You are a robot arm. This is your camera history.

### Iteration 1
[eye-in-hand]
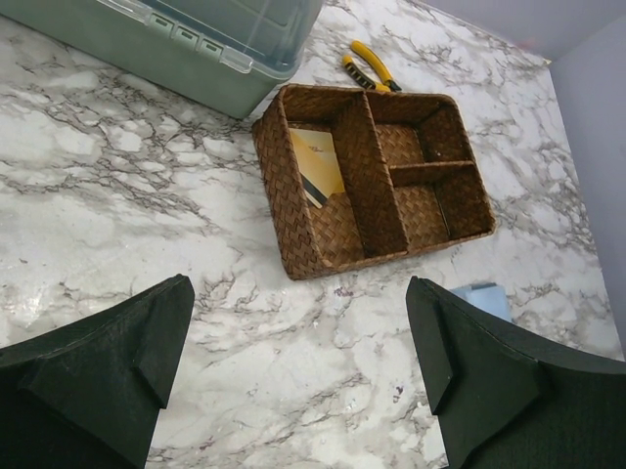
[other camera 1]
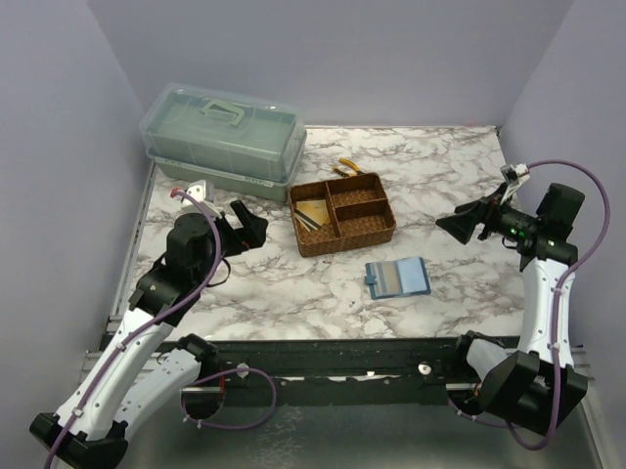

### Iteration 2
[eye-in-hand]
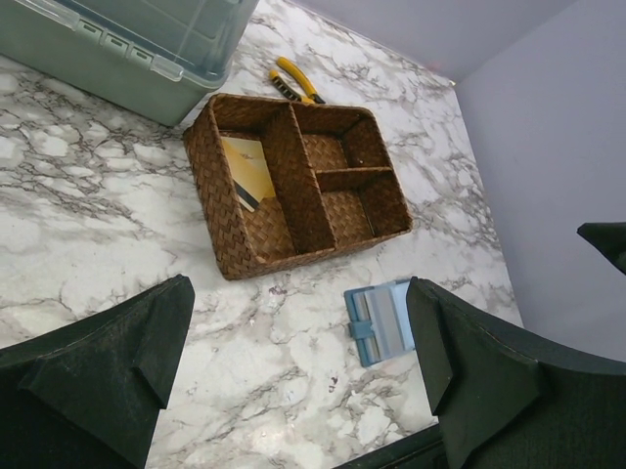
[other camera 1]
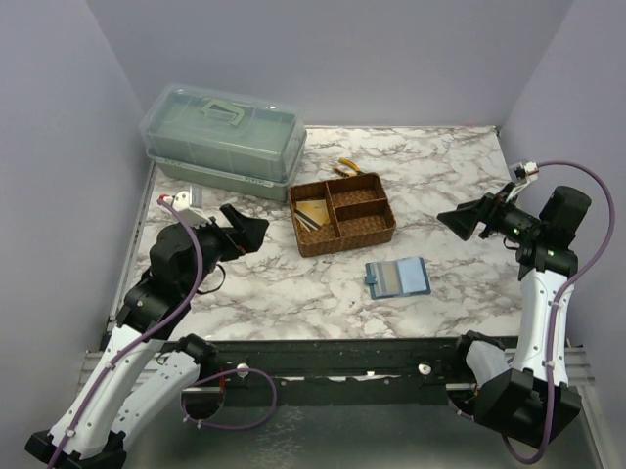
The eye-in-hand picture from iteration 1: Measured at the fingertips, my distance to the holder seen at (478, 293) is 444 mm.
